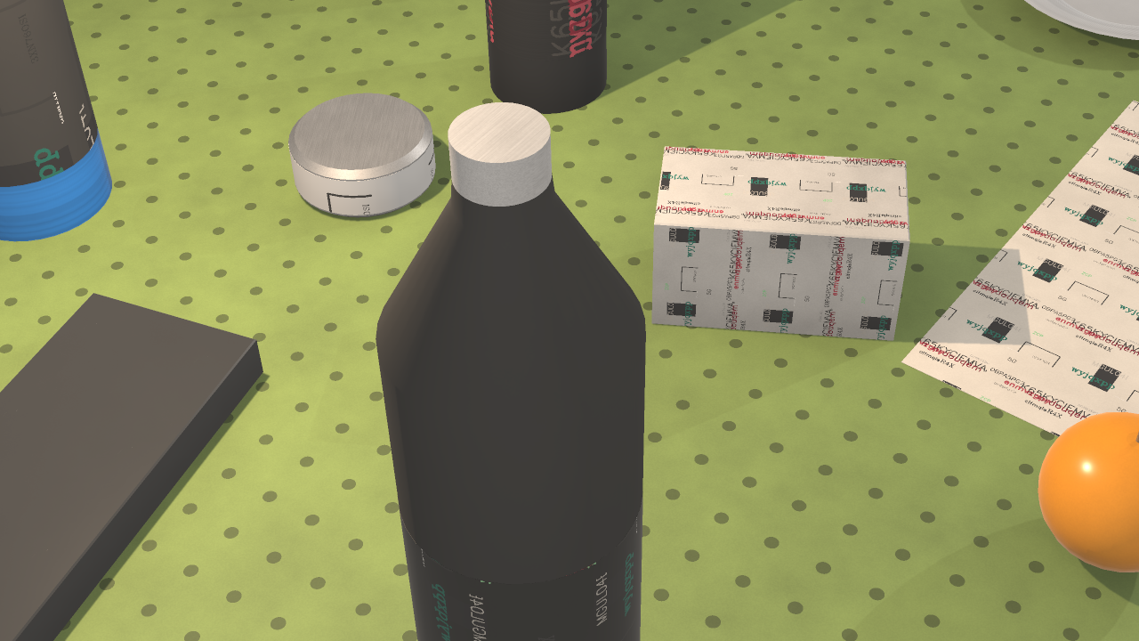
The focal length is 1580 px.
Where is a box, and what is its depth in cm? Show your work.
Location: (780, 242)
Opposite edges: (654, 236), (908, 251)
Size in pixels = √((908 − 654)² + (251 − 236)²) = 254 px
Real size ≈ 12.9 cm
Depth = focal length × real size / size in pixels = 1580 × 12.9 / 254 = 80.2 cm
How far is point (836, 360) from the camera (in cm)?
83.2
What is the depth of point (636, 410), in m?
0.516
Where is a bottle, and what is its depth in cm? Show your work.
Location: (515, 405)
Opposite edges: (380, 371), (644, 371)
Size in pixels = 644 − 380 = 264 px
Real size ≈ 8.4 cm
Depth = focal length × real size / size in pixels = 1580 × 8.4 / 264 = 50.3 cm
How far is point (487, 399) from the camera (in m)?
0.480
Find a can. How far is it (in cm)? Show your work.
Location: (362, 155)
Opposite edges: (292, 165), (432, 145)
Size in pixels = √((432 − 292)² + (165 − 145)²) = 141 px
Real size ≈ 8.2 cm
Depth = focal length × real size / size in pixels = 1580 × 8.2 / 141 = 91.9 cm
